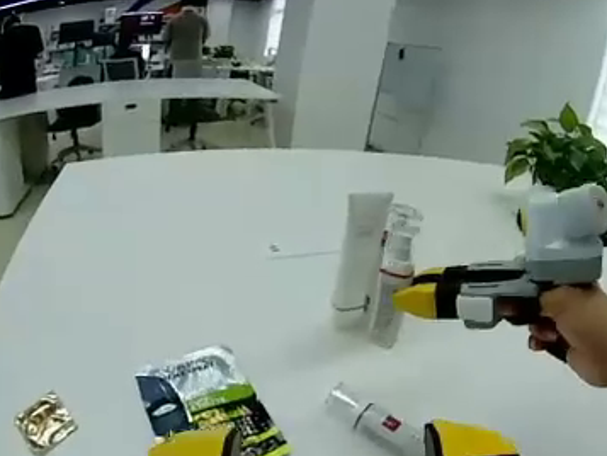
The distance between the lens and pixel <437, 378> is 0.39 m.
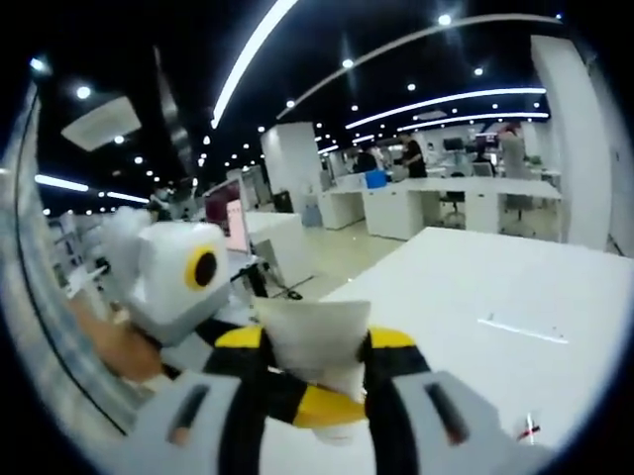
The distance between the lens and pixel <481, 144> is 3.21 m.
